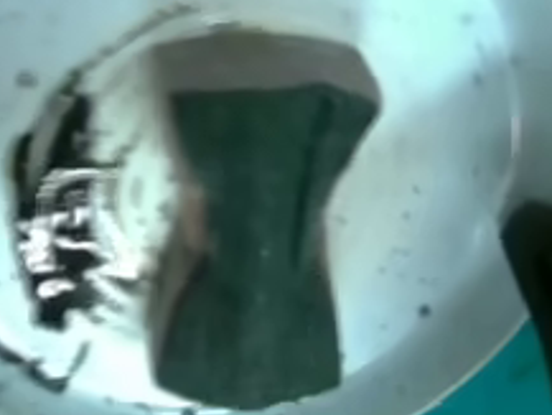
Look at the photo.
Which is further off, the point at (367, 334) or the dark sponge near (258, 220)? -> the point at (367, 334)
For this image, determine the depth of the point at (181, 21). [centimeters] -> 19.6 centimeters
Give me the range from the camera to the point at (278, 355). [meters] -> 0.212 meters
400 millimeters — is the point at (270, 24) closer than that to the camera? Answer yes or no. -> yes
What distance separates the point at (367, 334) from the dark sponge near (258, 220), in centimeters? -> 8.8 centimeters
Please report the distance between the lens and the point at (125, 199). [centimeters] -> 21.7 centimeters
